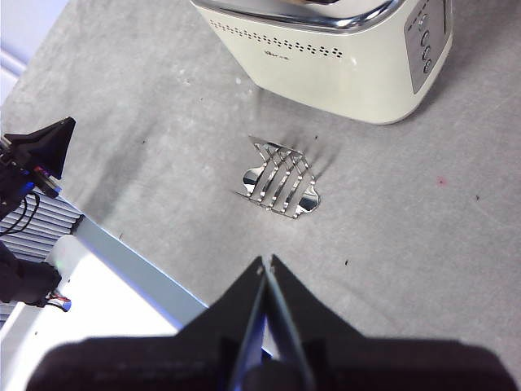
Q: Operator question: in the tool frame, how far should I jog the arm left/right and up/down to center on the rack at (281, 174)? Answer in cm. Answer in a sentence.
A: To center the rack at (281, 174) on the tool axis, the gripper moves 2 cm to the right and 8 cm down.
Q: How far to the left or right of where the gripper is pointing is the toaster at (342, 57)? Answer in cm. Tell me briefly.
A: Roughly 7 cm to the right for the toaster at (342, 57).
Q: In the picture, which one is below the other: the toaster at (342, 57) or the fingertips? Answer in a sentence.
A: The fingertips appear below the toaster at (342, 57) in the picture.
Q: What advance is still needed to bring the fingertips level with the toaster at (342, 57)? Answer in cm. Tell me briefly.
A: The toaster at (342, 57): 24 cm.
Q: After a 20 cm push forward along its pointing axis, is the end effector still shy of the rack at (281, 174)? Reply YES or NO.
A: YES
